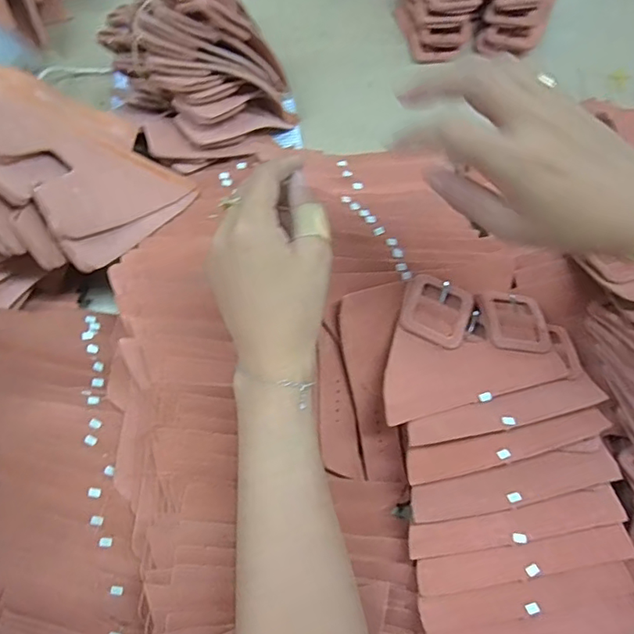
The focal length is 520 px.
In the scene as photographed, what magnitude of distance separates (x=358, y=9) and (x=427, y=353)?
0.396 metres

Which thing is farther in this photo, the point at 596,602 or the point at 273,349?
the point at 596,602

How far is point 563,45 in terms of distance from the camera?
0.552m

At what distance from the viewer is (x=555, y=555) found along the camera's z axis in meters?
0.353

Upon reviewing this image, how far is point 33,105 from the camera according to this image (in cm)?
38.9

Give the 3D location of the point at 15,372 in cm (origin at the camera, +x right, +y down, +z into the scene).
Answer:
(-21.1, 3.9, 34.3)

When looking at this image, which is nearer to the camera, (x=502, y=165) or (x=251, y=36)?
(x=502, y=165)

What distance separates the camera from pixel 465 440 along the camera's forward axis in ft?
1.196

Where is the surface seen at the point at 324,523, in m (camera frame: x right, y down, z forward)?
(0.003, 0.117, 0.293)

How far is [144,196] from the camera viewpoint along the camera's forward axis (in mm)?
414

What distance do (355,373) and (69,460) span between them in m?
0.208

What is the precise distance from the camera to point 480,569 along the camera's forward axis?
34.4 centimetres

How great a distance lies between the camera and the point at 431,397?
1.201ft

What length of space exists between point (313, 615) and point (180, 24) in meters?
0.428

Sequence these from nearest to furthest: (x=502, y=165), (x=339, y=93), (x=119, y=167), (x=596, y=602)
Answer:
(x=502, y=165), (x=596, y=602), (x=119, y=167), (x=339, y=93)

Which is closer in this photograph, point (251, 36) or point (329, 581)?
point (329, 581)

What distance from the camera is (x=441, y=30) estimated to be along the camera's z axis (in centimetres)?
53.3

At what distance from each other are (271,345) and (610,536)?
0.259 meters

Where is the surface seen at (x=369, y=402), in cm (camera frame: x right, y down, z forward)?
(3.7, 6.3, 38.4)

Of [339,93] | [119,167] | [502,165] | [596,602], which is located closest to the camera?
[502,165]

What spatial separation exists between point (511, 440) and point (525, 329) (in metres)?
0.085

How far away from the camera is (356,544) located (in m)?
0.353

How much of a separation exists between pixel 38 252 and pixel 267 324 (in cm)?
18.8
